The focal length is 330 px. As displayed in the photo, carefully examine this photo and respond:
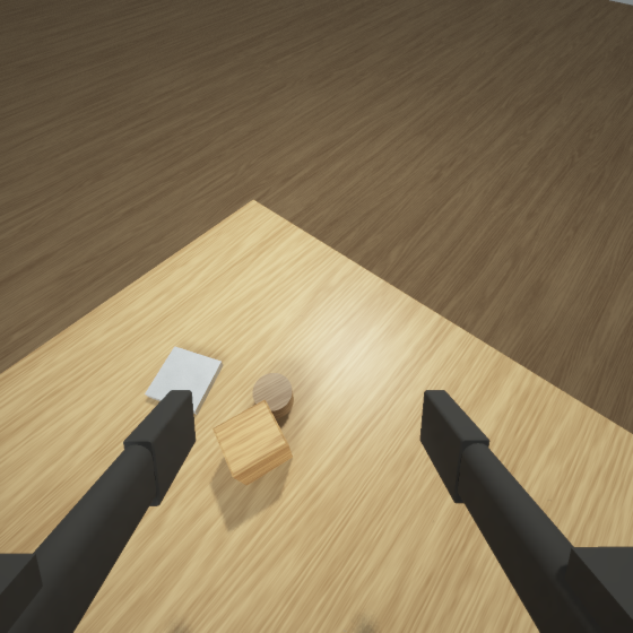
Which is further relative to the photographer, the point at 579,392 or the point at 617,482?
the point at 579,392

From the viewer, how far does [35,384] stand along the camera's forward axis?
0.938 feet

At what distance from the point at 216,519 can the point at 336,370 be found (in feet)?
0.466

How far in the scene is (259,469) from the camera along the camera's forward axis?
225 mm

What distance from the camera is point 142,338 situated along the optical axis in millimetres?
310

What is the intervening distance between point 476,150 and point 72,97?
90.57 inches

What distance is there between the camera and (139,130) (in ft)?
5.822

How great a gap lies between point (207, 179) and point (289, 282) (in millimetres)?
1436

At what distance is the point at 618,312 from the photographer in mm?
1159

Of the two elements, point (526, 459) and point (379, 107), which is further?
point (379, 107)

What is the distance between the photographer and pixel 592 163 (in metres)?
1.617

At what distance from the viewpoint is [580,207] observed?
4.751 ft

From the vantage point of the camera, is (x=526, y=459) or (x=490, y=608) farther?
(x=526, y=459)

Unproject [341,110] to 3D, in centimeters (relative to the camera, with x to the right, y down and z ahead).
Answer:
(14.4, -116.6, 188.4)

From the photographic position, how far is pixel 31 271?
4.129ft

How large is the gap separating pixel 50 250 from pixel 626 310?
2.154 meters

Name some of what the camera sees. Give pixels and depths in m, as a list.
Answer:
- tile (185, 376): 0.281 m
- cylinder (275, 393): 0.259 m
- block (252, 443): 0.212 m

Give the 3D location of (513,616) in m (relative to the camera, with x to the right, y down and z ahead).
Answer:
(0.122, 0.185, 0.206)
